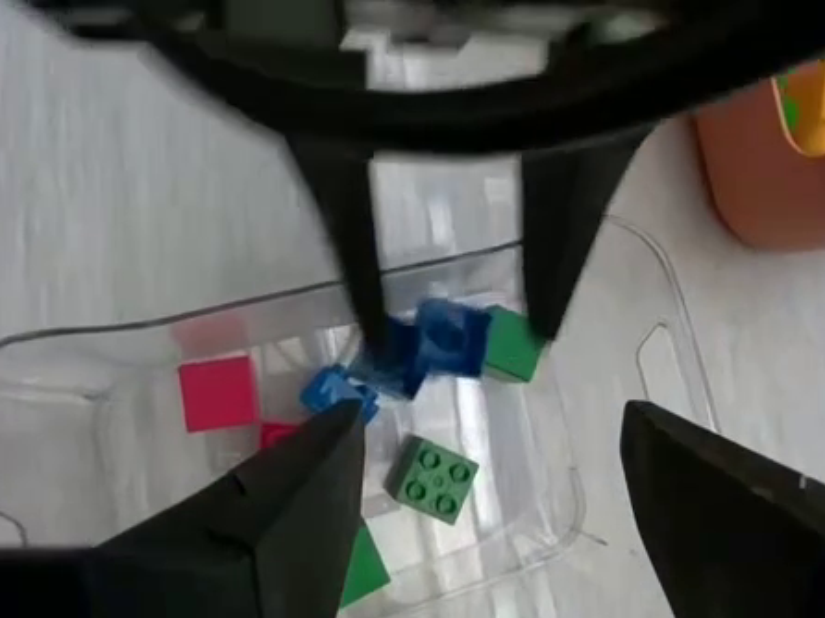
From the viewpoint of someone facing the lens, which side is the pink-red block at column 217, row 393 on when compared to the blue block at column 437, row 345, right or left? right
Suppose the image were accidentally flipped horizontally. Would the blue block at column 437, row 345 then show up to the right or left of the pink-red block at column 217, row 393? left
